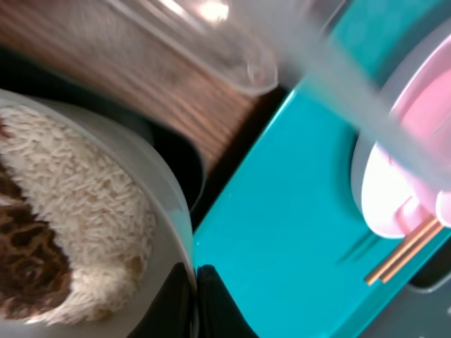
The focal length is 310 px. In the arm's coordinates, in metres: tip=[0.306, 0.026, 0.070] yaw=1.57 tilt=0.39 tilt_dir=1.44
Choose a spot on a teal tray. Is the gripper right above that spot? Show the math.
Teal tray: at (288, 243)
Going straight down, the gripper lands at: (136, 166)
Gap right in the image: about 0.114 m
Gap up in the image: about -0.091 m
Image right, in the arm's axes = (cos(yaw), sin(yaw)) = (cos(1.57), sin(1.57)) = (0.001, 1.000)
Image up, in the arm's axes = (-sin(yaw), cos(yaw)) = (-1.000, 0.001)
Move = gap right * image right + gap up * image up = 0.114 * (0.001, 1.000) + (-0.091) * (-1.000, 0.001) = (0.091, 0.114) m
Target = tip + move = (0.306, 0.026) + (0.091, 0.114) = (0.397, 0.140) m
Distance to move = sqrt(0.091^2 + 0.114^2) = 0.146 m
Lined up (within 0.02 m)? 0.146 >= 0.02, so no
